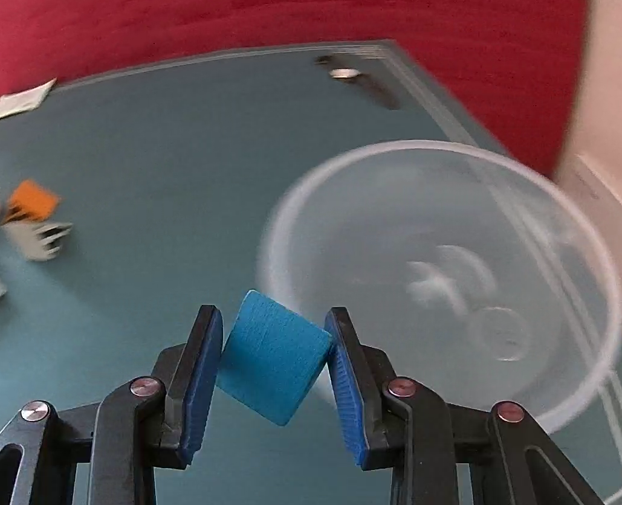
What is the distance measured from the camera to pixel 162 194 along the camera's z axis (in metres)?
0.30

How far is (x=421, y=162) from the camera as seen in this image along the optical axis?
0.27 m

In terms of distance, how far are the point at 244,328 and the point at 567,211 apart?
0.770 feet

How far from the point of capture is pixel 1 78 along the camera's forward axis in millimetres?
497

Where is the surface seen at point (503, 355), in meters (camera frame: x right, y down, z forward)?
(0.112, 0.061, 0.189)

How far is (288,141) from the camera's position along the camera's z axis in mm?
345

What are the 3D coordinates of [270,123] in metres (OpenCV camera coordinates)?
(-0.041, -0.134, 0.371)

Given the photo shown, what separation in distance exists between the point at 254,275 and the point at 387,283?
8.4 cm

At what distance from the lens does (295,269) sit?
0.22 m

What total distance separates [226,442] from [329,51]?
559 mm

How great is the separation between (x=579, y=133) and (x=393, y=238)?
0.81 metres

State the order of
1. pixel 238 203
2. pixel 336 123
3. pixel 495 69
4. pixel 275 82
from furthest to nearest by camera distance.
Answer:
pixel 495 69 > pixel 275 82 > pixel 336 123 > pixel 238 203

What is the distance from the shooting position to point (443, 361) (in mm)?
189

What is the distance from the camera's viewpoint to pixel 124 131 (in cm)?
37.9

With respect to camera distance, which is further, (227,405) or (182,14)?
(182,14)

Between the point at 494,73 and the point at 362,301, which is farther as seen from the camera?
the point at 494,73

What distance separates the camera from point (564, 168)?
0.79m

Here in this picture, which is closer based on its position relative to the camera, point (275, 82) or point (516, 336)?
point (516, 336)

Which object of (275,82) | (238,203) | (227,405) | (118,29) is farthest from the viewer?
(118,29)

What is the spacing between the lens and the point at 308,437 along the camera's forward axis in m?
0.17

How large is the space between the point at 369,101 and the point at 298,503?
0.39 metres

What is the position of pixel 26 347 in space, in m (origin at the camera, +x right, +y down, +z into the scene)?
(-0.186, 0.069, 0.190)

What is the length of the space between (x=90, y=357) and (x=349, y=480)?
0.527 feet
